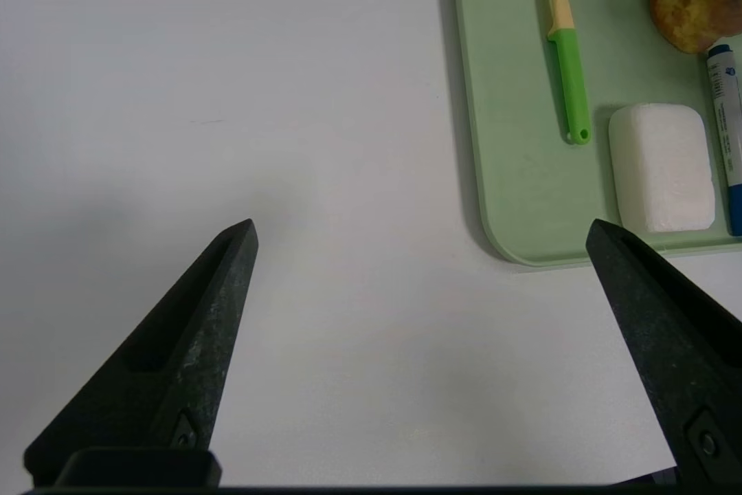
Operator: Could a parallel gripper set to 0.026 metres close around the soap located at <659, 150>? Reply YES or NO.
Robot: NO
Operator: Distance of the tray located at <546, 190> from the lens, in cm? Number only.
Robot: 28.9
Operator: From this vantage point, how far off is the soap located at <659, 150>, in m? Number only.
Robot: 0.285
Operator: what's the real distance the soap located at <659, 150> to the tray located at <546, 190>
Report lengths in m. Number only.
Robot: 0.077
